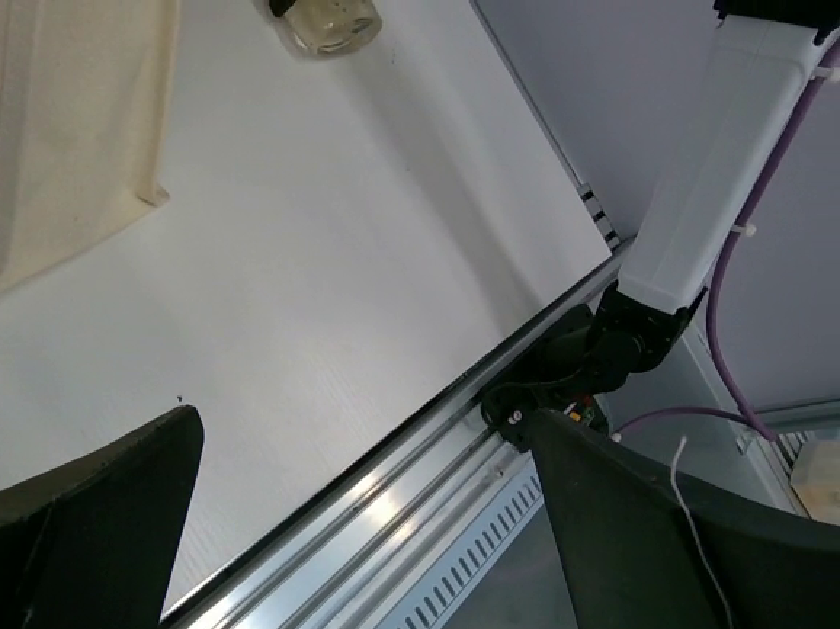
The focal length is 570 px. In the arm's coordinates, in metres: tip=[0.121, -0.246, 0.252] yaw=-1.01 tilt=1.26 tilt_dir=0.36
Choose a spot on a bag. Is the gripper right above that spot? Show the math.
Bag: at (41, 95)
Spot straight below the gripper: (158, 496)
Error right in the picture ≈ -0.099 m
Error up in the picture ≈ 0.156 m
Picture right, in the arm's axes = (cos(yaw), sin(yaw)) = (cos(-1.01), sin(-1.01)) = (0.532, -0.847)
Picture up, in the arm's axes = (-sin(yaw), cos(yaw)) = (0.847, 0.532)
Move = error right * picture right + error up * picture up = -0.099 * (0.532, -0.847) + 0.156 * (0.847, 0.532) = (0.079, 0.167) m
Target = tip + move = (0.121, -0.246) + (0.079, 0.167) = (0.200, -0.079) m
Distance to move = sqrt(0.079^2 + 0.167^2) = 0.185 m
Lined up (within 0.02 m)? 0.185 >= 0.02, so no
